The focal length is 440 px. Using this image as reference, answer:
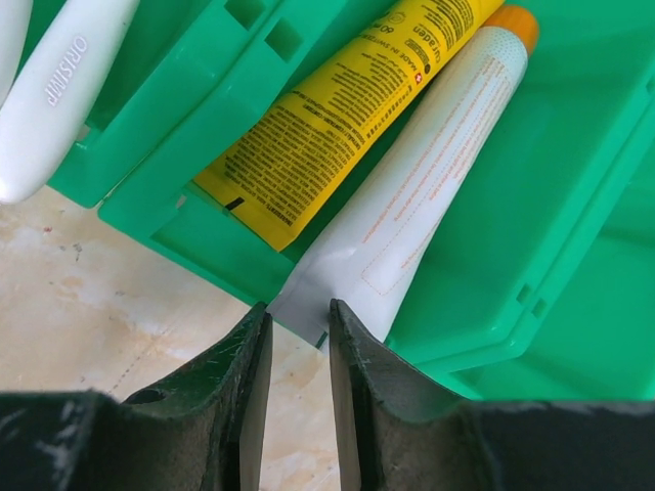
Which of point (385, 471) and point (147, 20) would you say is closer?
point (385, 471)

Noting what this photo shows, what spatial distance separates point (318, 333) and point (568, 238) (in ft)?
0.302

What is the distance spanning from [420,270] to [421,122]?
0.191ft

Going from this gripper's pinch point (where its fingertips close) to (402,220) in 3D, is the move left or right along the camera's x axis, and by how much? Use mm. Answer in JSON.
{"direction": "right", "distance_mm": 35}

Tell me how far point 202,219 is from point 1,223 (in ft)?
0.238

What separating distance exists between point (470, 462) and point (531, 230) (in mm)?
135

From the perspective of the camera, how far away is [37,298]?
0.149m

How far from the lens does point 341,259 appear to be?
147 millimetres

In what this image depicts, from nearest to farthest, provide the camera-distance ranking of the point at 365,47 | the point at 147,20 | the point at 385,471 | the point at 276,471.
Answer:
the point at 385,471, the point at 147,20, the point at 365,47, the point at 276,471

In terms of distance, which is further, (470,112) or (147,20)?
(470,112)

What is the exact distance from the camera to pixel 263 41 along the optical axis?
0.336 ft

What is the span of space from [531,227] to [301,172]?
82mm

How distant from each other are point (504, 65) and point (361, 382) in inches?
5.95

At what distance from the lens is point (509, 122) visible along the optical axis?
191 millimetres

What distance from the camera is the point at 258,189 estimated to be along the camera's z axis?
144mm

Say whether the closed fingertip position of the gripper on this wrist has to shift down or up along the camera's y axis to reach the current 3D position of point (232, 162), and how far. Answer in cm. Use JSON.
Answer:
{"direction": "up", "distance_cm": 4.9}

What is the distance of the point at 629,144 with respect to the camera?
158 mm

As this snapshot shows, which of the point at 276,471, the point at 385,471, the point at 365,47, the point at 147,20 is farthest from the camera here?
the point at 276,471

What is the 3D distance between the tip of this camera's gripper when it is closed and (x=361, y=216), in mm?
38

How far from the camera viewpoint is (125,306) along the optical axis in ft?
0.538

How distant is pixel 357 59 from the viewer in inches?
6.25

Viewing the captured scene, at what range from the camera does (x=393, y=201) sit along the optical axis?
0.155 metres

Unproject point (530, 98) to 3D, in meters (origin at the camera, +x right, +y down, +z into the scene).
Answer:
(0.086, -0.062, 0.190)

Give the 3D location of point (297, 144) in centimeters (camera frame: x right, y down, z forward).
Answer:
(-1.0, -3.4, 14.8)

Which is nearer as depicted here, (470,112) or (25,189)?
(25,189)

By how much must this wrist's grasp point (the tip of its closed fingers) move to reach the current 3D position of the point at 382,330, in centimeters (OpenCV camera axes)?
(2.8, 0.8, 0.6)

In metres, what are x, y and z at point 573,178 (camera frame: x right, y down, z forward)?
(0.085, -0.023, 0.155)
